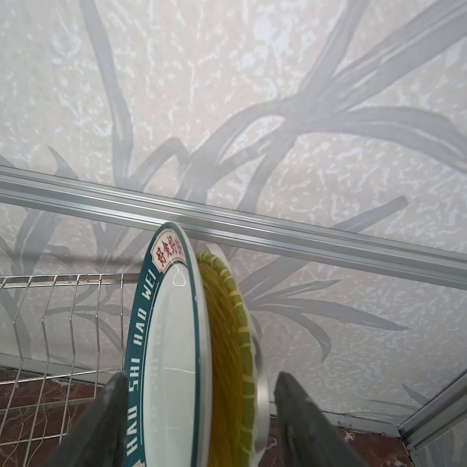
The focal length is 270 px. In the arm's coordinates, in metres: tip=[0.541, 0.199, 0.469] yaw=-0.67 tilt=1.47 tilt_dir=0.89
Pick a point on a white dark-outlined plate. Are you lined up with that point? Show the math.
White dark-outlined plate: pixel (167, 356)
Going straight down, the gripper lands at: (187, 424)
Offset right in the image ~ -0.010 m
Offset up in the image ~ 0.090 m
Image right, in the arm's axes = (cos(yaw), sin(yaw)) = (cos(-0.67), sin(-0.67)) = (0.784, -0.621)
Image up, in the arm's axes = (-sin(yaw), cos(yaw)) = (0.621, 0.784)
Move = offset right * image right + offset up * image up = -0.010 * (0.784, -0.621) + 0.090 * (0.621, 0.784) = (0.048, 0.077) m
Target = tip + move = (0.541, 0.199) + (0.048, 0.077) = (0.589, 0.276) m
Length of the move = sqrt(0.048**2 + 0.077**2) = 0.091 m
Lined up (within 0.02 m)? 0.091 >= 0.02, so no
